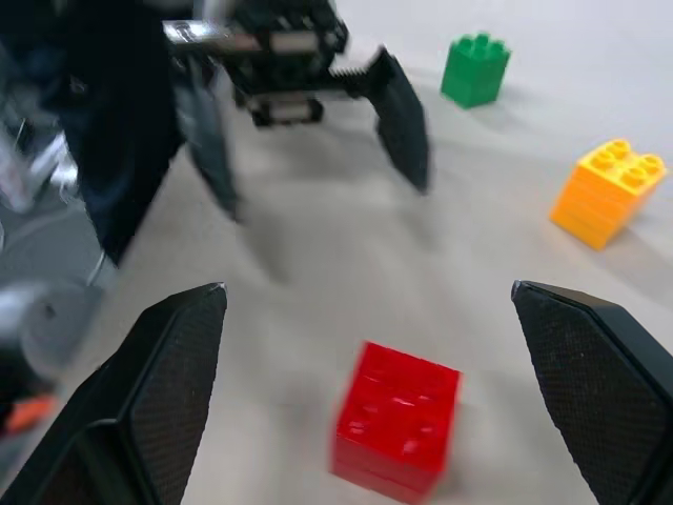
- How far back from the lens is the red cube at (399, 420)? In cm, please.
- 11.4cm
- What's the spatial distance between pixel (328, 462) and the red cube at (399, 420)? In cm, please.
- 3.3cm
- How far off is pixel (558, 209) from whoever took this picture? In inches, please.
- 8.3in
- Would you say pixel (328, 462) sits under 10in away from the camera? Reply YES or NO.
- YES
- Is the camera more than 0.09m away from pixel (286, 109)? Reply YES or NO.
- YES
